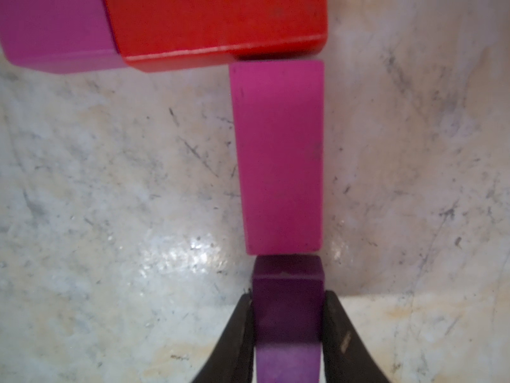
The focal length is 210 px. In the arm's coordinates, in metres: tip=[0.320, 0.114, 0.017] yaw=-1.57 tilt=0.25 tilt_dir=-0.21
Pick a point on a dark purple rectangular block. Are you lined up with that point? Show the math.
Dark purple rectangular block: at (286, 361)
Where the gripper would land: (286, 311)
Error right in the picture ≈ 0.000 m
Error up in the picture ≈ -0.020 m
Picture right, in the arm's axes = (cos(yaw), sin(yaw)) = (cos(-1.57), sin(-1.57)) = (0.001, -1.000)
Picture up, in the arm's axes = (-sin(yaw), cos(yaw)) = (1.000, 0.001)
Move = error right × picture right + error up × picture up = 0.000 × (0.001, -1.000) + (-0.020) × (1.000, 0.001) = (-0.020, 0.000) m
New position = tip + move = (0.320, 0.114) + (-0.020, 0.000) = (0.300, 0.114) m
Length of the move = √((-0.020)² + 0.000²) = 0.02000 m
Lined up (within 0.02 m)? 0.02000 ≥ 0.02, so no
